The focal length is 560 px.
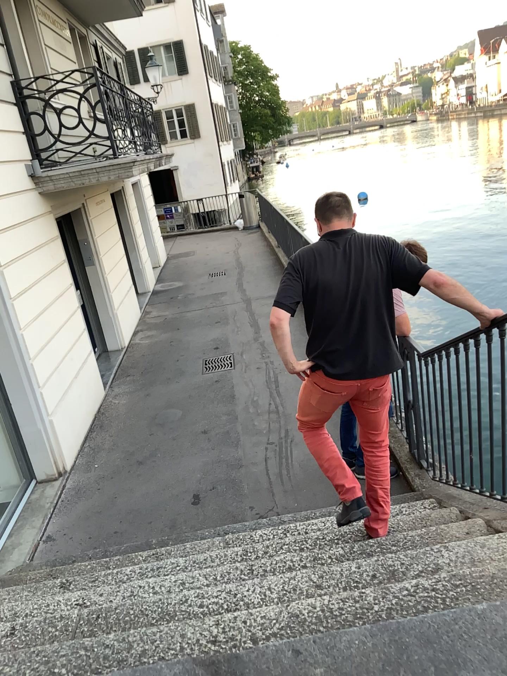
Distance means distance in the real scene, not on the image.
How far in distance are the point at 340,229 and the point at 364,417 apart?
2.97ft

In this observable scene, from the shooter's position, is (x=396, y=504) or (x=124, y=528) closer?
(x=396, y=504)

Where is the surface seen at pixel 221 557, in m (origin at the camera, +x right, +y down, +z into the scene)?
(-0.17, 1.14, 2.92)

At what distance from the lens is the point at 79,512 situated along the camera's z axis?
14.7 feet

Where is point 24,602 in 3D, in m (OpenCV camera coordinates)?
(-1.09, 1.25, 2.66)

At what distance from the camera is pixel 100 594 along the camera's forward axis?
257 cm

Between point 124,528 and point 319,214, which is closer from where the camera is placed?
point 319,214

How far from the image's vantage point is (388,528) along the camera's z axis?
9.12 feet

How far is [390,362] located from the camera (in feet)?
8.46

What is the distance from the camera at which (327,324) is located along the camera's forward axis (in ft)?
8.22

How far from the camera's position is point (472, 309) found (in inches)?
92.3

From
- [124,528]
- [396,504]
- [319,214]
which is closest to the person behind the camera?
[319,214]

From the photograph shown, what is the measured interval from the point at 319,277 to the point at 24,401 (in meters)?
3.33

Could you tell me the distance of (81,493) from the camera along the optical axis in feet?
15.7

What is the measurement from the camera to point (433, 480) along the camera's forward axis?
11.7ft

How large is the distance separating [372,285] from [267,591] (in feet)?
4.33

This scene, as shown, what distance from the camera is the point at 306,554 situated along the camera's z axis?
2643mm

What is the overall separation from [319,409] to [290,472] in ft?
6.63

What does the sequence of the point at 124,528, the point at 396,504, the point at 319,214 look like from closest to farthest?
the point at 319,214 < the point at 396,504 < the point at 124,528

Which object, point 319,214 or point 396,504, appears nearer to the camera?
point 319,214

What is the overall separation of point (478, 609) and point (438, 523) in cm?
124

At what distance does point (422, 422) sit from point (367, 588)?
6.46 ft

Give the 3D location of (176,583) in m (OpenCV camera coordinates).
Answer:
(-0.35, 1.12, 2.56)
